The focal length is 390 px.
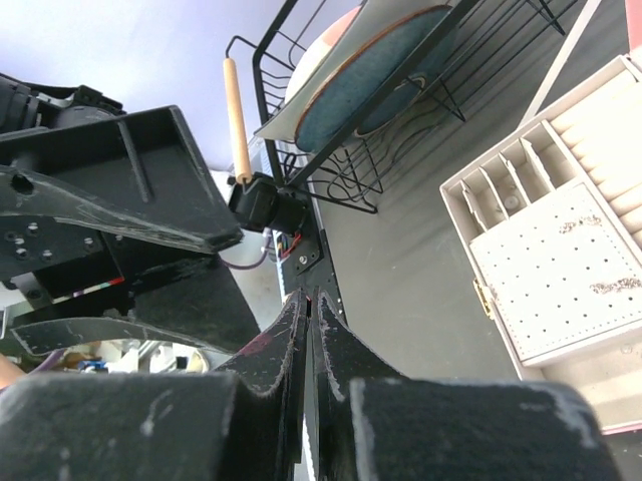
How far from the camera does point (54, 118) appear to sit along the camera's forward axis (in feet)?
0.828

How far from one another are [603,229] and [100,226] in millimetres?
306

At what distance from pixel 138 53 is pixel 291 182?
471 millimetres

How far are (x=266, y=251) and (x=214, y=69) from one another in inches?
14.42

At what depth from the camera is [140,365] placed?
107.5 centimetres

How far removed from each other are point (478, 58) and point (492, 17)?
0.048m

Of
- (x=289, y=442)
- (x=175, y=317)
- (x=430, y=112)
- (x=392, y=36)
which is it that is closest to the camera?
(x=289, y=442)

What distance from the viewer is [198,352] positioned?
84.5cm

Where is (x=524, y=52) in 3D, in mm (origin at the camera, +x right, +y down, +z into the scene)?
(223, -210, 426)

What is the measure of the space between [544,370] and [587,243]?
106 mm

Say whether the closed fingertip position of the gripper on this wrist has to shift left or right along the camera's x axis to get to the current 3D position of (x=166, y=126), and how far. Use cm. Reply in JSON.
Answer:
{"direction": "left", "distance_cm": 6.3}

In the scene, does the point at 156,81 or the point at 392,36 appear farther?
the point at 156,81

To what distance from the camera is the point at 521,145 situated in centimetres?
33.3

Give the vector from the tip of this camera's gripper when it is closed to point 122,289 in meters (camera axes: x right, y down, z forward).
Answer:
(-0.094, 0.002, 0.044)

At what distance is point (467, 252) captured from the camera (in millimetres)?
341

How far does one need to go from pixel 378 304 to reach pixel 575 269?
0.265 m

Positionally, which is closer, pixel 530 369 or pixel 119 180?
pixel 119 180

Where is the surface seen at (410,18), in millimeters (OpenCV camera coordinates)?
(76, -190, 329)

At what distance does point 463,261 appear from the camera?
0.433m

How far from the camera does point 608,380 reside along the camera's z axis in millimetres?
275

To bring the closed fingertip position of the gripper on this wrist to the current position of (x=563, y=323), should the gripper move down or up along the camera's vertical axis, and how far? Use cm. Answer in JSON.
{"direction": "down", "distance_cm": 3.6}

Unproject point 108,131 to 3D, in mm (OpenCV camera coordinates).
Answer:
(-87, -46, 160)

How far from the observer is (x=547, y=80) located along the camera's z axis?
289 mm

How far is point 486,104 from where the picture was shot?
453 mm

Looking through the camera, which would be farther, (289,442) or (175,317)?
(175,317)

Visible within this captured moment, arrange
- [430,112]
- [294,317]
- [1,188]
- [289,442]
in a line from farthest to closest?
1. [430,112]
2. [1,188]
3. [294,317]
4. [289,442]

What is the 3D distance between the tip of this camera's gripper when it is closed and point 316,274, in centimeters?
47.2
